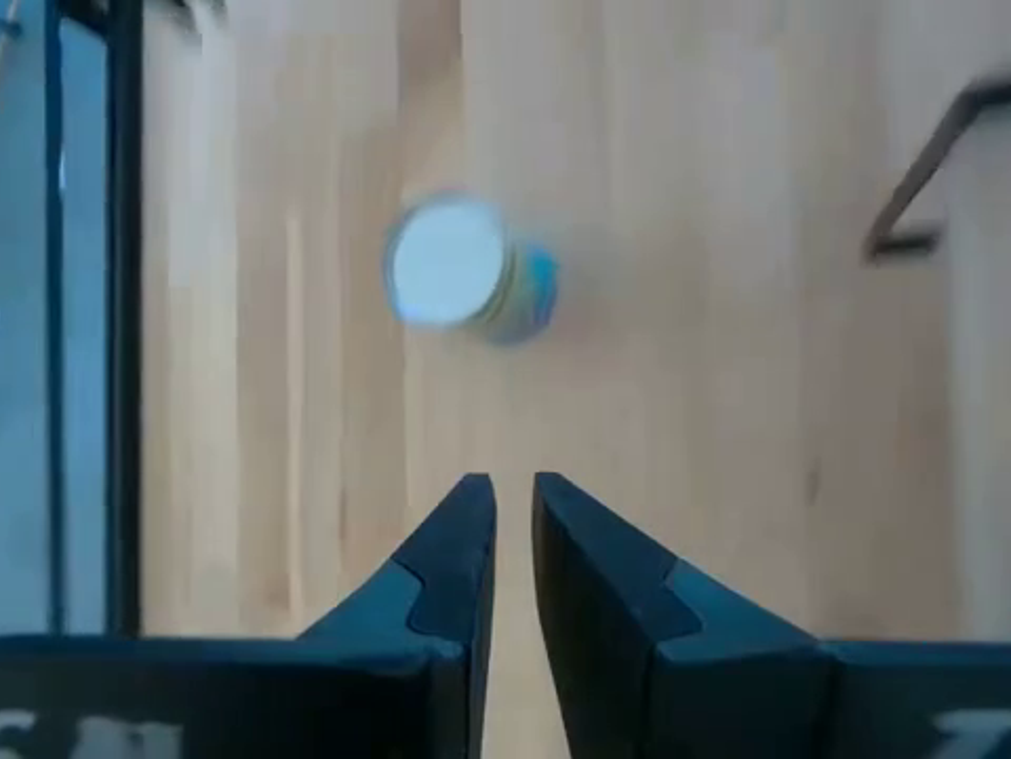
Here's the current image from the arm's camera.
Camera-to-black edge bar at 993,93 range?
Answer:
18 centimetres.
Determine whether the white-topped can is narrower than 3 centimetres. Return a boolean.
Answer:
False
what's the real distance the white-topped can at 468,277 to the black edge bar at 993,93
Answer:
21 centimetres.
